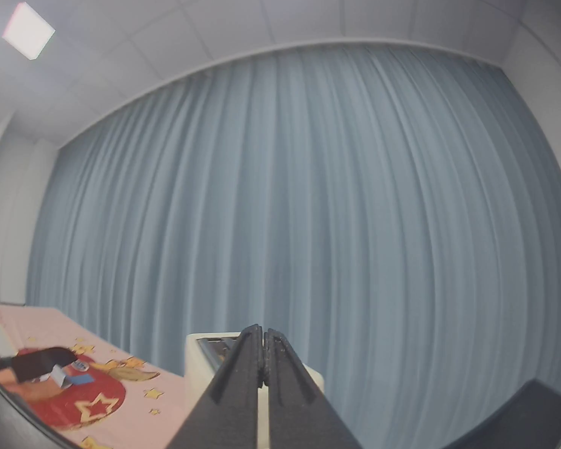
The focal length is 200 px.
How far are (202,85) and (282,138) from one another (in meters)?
1.076

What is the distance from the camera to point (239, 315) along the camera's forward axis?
84.8 cm

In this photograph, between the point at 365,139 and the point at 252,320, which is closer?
the point at 252,320

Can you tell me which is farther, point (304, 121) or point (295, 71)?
point (295, 71)

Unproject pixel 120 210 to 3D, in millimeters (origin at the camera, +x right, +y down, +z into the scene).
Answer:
(-1203, -112, 1208)

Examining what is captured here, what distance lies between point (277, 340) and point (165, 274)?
1.123 m

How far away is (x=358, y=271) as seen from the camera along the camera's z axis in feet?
2.676

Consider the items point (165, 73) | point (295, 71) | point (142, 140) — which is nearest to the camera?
point (295, 71)

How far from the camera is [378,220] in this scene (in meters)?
0.865

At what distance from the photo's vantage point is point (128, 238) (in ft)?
3.625

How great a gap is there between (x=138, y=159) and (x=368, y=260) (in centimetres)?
176.7

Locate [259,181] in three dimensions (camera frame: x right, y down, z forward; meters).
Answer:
(-0.113, -0.234, 1.035)

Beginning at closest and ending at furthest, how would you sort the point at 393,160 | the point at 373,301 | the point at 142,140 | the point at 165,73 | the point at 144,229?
the point at 373,301
the point at 393,160
the point at 144,229
the point at 142,140
the point at 165,73

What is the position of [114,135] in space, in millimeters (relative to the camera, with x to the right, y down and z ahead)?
(-1781, -990, 1589)

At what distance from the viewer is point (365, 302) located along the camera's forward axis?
0.778 meters

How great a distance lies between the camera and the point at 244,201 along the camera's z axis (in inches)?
39.93

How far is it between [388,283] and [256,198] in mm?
749

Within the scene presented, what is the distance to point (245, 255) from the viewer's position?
3.037 feet

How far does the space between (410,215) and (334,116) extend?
695 mm

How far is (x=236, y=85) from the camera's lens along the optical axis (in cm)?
133.8

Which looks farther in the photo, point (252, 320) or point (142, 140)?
point (142, 140)

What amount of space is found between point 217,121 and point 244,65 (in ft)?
2.362

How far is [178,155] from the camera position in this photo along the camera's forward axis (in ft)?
4.086
